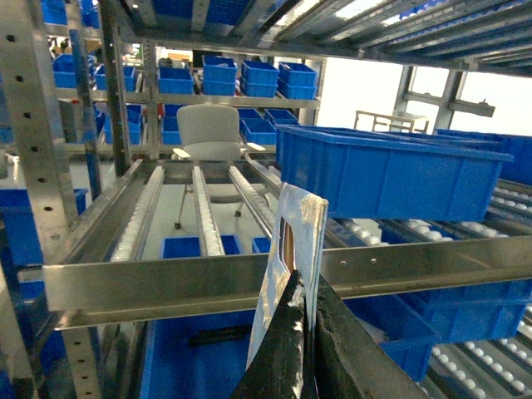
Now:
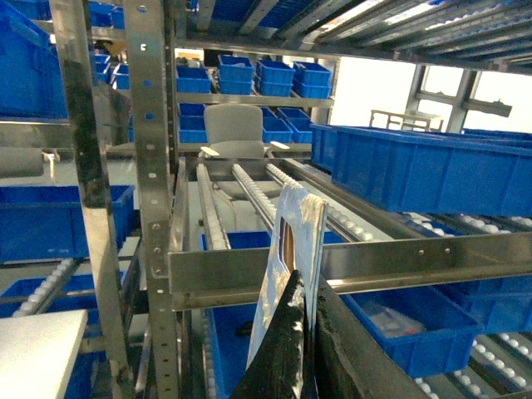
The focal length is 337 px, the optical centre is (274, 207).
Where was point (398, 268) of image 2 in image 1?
hidden
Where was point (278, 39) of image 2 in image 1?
[234, 37]
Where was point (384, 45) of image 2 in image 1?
[345, 42]
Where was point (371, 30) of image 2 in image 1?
[327, 26]
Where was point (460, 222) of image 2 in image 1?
[407, 227]
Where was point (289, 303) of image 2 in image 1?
on the gripper
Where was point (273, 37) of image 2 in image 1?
[230, 35]
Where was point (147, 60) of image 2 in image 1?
[21, 52]
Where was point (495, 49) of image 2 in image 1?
[460, 47]
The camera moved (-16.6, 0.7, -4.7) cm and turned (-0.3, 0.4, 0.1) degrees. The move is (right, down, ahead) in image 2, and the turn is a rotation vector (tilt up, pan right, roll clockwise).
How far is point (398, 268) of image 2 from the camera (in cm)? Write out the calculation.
Same point in image 1: hidden, so can't triangulate
Depth by eye ≈ 65.0 cm
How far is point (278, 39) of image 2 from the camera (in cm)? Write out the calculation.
Same point in image 1: (234, 37)
Lens distortion: small
With the camera's turn undone = (234, 37) rotated by (0.3, -0.4, -0.1) degrees = (231, 35)
Parallax in x = 231 − 278 = -47 px
Pixels from centre = 231 − 274 = -43 px
Depth = (focal length × move right − pixels from centre × move ahead) ÷ parallax = (337 × (-16.6) − (-43) × (-4.7)) ÷ (-47) = (-5594.2 − 202.1) ÷ (-47) = -5796.3 ÷ (-47) = 123.3 cm
